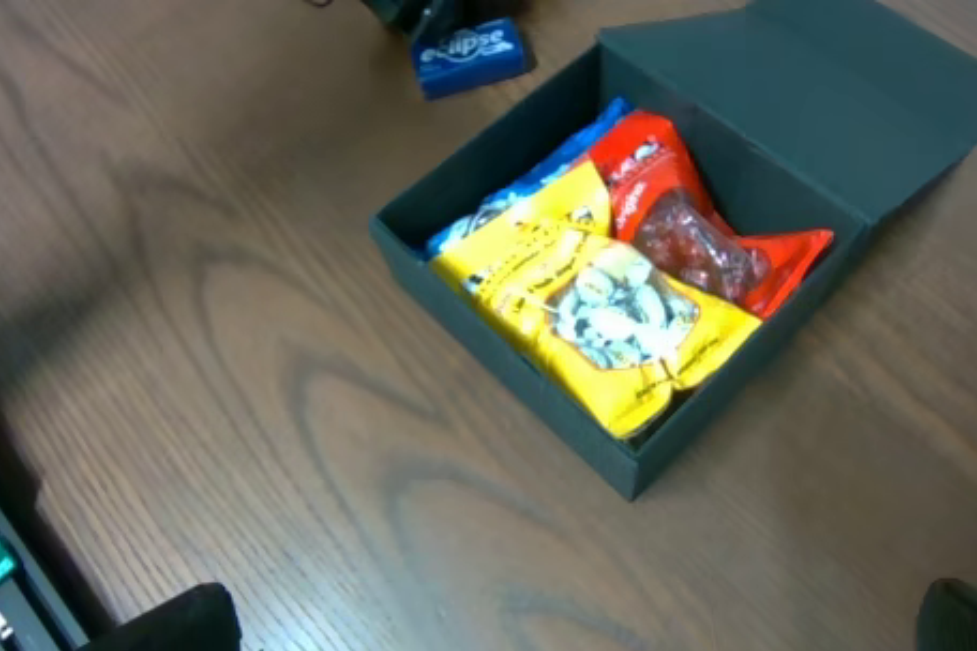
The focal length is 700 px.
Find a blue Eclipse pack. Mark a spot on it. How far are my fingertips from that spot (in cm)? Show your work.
Where the fingertips would meet: pixel (566, 637), depth ~ 9.5 cm
Blue Eclipse pack: pixel (476, 56), depth ~ 49.3 cm
Ahead = object depth - fingertip depth = 49.3 - 9.5 = 39.8 cm
Right of the fingertips ~ -6.5 cm
Down from the fingertips ~ -26.6 cm
Straight-line distance = sqrt(ahead**2 + right**2 + down**2) = sqrt(39.8**2 + (-6.5)**2 + (-26.6)**2) = 48.3 cm
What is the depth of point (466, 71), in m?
0.495
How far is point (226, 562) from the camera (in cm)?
38.2
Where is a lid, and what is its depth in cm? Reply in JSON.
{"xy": [858, 97], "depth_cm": 48.5}
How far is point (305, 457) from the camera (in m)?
0.403
